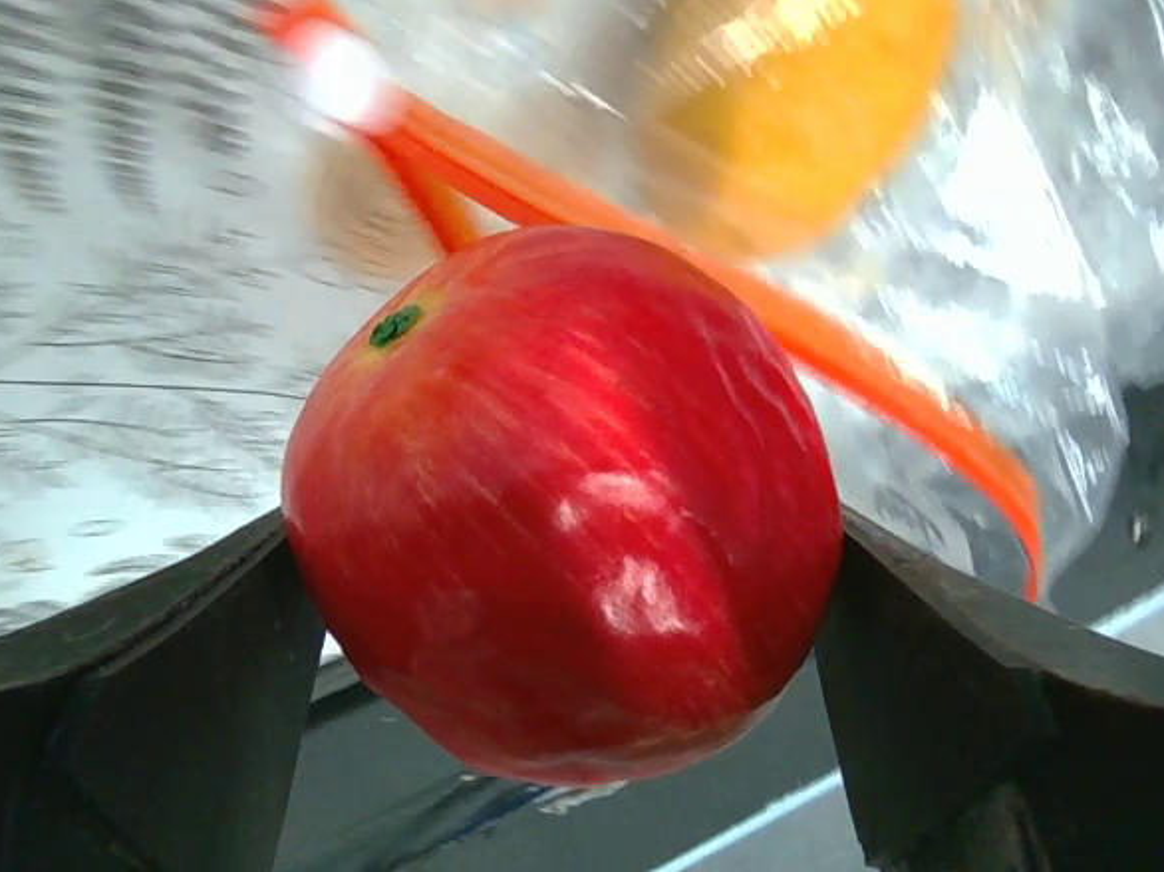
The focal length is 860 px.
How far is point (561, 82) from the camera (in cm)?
21.1
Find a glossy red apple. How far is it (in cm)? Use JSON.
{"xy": [561, 503], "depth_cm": 10.1}
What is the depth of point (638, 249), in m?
0.121
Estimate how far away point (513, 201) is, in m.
0.212
